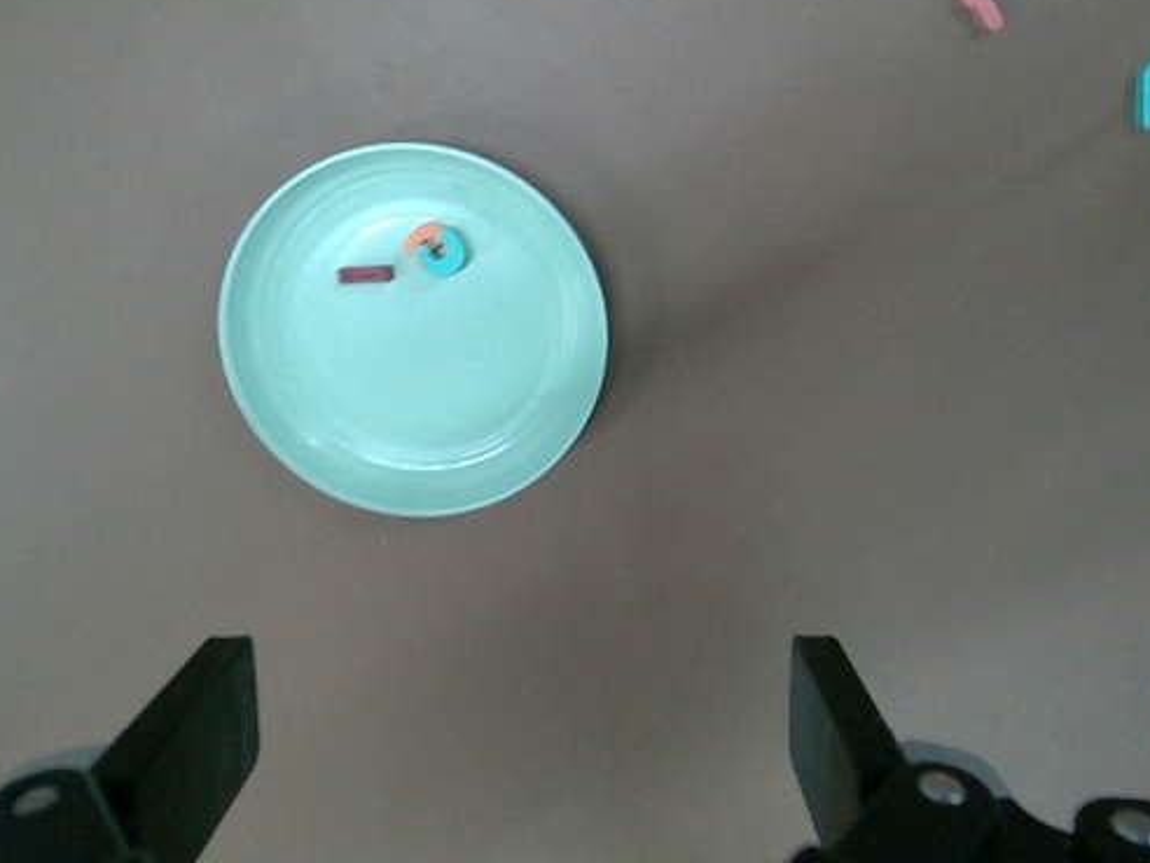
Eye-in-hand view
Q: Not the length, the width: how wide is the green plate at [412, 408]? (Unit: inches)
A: Around 7.8 in
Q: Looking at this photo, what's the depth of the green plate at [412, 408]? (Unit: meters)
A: Around 0.491 m
